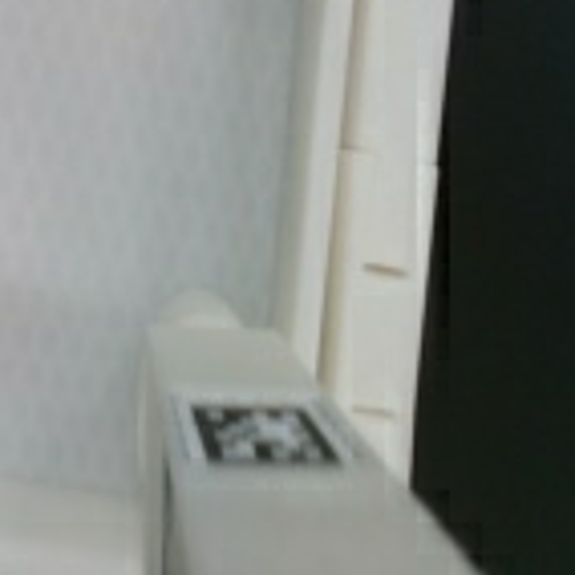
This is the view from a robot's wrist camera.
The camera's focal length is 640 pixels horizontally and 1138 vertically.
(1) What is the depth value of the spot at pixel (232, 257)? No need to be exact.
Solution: Around 17 cm.
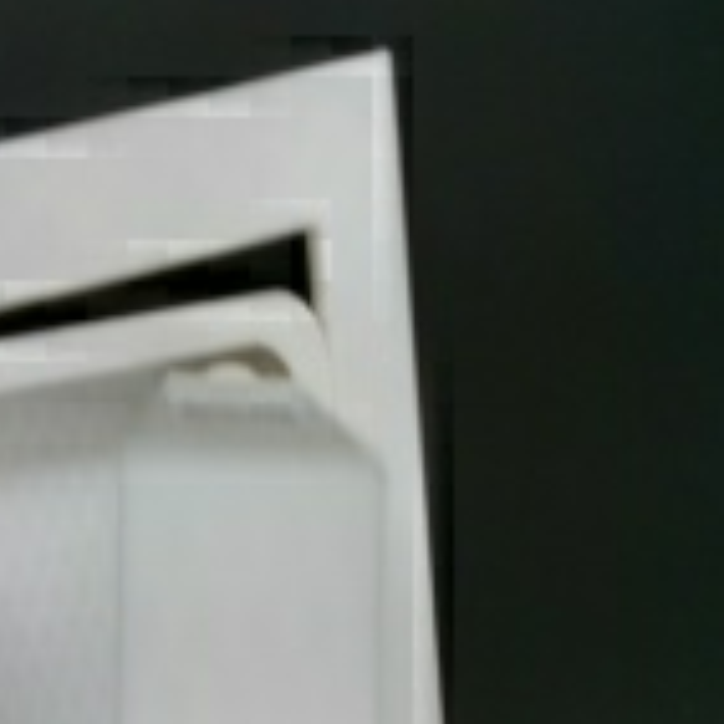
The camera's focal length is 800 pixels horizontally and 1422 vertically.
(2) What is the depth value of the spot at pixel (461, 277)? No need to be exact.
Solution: Around 23 cm.
